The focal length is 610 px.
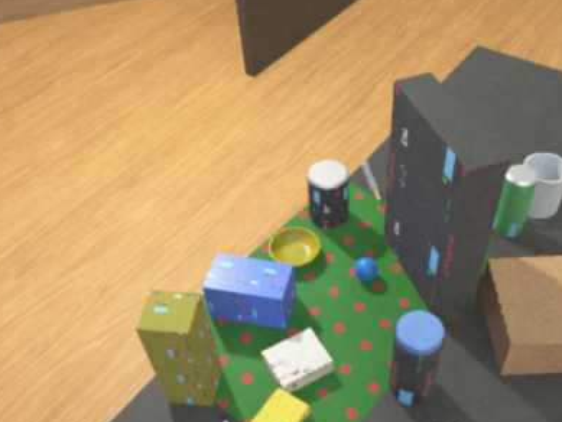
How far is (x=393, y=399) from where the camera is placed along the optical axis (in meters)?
0.884

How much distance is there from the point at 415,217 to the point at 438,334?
21.9 cm

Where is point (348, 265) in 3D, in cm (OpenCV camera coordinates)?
(12.0, 9.6, 107.4)

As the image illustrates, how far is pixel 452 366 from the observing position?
3.000ft

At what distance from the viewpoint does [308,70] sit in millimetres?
2681

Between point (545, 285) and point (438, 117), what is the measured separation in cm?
31.9

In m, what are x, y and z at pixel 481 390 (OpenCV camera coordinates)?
(0.298, 0.267, 0.881)

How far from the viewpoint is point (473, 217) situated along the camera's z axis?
2.629 ft

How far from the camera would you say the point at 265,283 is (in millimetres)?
957

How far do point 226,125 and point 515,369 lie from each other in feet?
5.747

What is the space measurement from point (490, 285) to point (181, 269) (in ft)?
3.869

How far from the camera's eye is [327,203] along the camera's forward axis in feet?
3.570

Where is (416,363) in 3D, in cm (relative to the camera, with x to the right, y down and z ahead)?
(17.8, 20.1, 78.9)

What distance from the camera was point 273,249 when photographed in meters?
1.097

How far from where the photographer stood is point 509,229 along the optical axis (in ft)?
3.514

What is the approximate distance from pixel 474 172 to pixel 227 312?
464 mm

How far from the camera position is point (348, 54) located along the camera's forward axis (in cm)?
275.1
